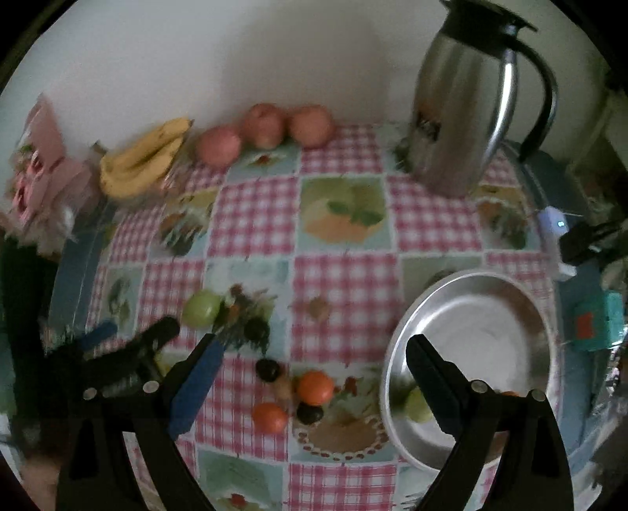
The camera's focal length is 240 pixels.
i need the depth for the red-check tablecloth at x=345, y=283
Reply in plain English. Around 26.9 centimeters.
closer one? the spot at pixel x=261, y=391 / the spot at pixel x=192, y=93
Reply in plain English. The spot at pixel x=261, y=391 sits closer.
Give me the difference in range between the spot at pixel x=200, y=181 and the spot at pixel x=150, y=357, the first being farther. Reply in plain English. by 25.2 centimeters
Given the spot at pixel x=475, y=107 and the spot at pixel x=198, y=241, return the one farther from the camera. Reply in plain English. the spot at pixel x=198, y=241
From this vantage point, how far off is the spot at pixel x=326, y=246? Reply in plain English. The camera is 28.6 centimeters from the spot at pixel x=326, y=246.
